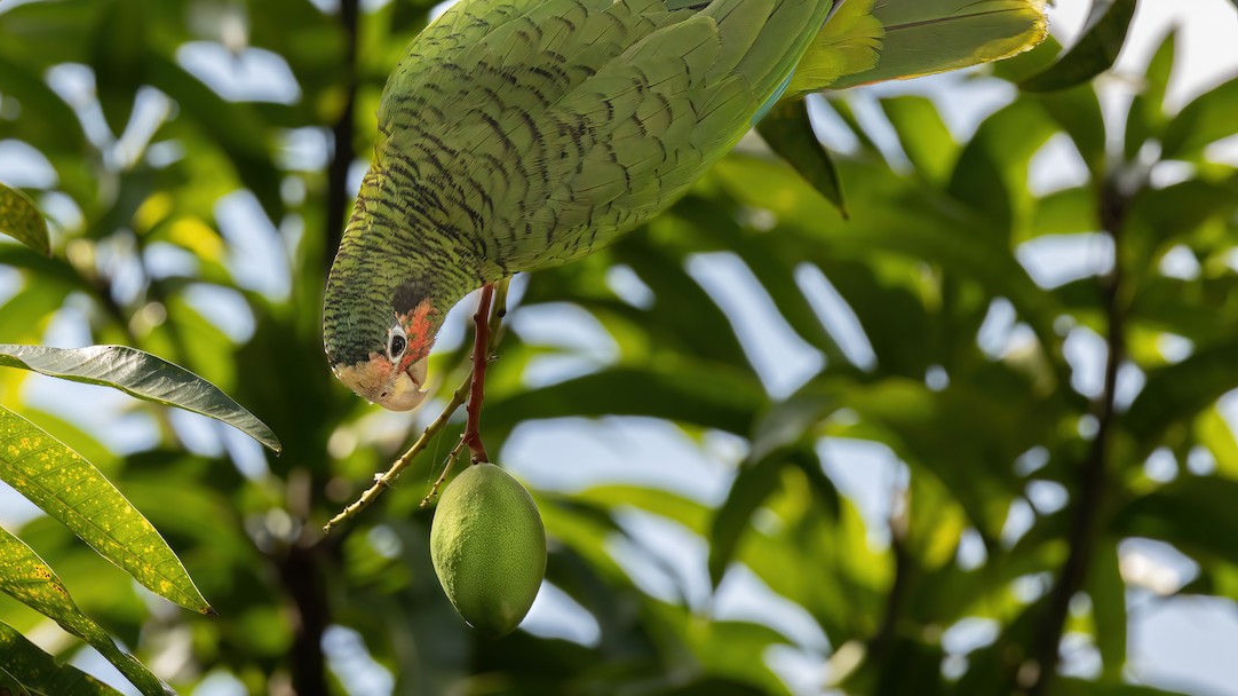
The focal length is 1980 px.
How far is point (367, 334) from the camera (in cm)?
78.4
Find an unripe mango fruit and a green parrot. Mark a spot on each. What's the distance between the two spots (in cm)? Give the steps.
Unripe mango fruit: at (489, 548), depth: about 68.9 cm
Green parrot: at (632, 102), depth: about 74.0 cm
Gap across the image: about 16.7 cm
Depth gap = 74.0 - 68.9 = 5.1 cm
Distance = sqrt(gap across the image^2 + depth gap^2) = sqrt(16.7^2 + 5.1^2) = 17.5 cm
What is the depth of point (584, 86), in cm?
74.4
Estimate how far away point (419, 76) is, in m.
0.762
